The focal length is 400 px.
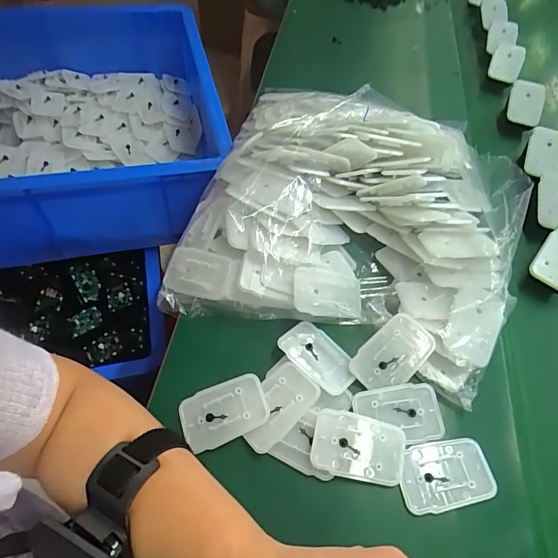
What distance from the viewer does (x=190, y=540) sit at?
0.690ft

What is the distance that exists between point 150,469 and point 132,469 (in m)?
0.010

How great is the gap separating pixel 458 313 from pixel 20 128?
1.963ft

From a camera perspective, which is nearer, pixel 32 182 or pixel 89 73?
pixel 32 182

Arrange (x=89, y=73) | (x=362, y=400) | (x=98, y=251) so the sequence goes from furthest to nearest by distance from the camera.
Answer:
(x=89, y=73) → (x=98, y=251) → (x=362, y=400)

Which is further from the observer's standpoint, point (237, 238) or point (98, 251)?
point (98, 251)

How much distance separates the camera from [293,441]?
1.016 ft

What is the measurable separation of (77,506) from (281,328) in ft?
0.632

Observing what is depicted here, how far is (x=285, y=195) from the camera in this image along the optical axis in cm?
38.3

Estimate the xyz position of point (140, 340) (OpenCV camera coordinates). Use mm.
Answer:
(-188, 83, 547)

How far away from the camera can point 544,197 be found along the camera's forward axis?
0.425m

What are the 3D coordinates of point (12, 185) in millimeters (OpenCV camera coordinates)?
(-275, -97, 416)

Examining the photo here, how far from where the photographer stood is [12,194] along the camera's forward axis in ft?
1.393

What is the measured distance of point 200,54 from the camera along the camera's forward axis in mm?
595

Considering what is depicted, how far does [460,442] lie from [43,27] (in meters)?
0.713

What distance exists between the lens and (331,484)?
30.1 centimetres

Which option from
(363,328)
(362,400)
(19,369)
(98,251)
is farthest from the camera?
(98,251)

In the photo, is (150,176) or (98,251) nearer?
(150,176)

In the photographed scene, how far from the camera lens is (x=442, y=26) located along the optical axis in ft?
2.266

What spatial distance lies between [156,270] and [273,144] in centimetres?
23.6

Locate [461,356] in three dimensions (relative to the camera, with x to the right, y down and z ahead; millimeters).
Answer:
(150, 63, 331)

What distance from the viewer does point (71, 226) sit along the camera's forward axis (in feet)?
1.598

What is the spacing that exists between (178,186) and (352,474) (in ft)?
1.155
